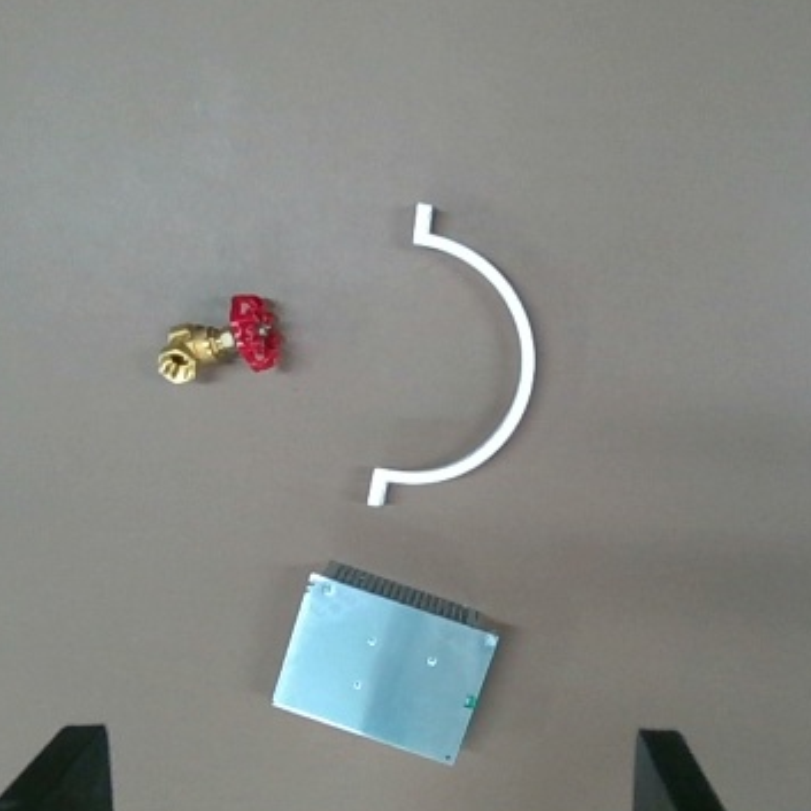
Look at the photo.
Could you tell me the width of the grey box? Round it. Say it as you would aloud.
thirteen centimetres
I want to know how far the grey box is from the camera. Round it. Say it as you would aloud.
fifty-nine centimetres
Could you tell me how far apart the small red-handled valve at x=194, y=345 and the grey box at x=387, y=662 really are? Round it. Say it as you would aloud.
twenty-four centimetres
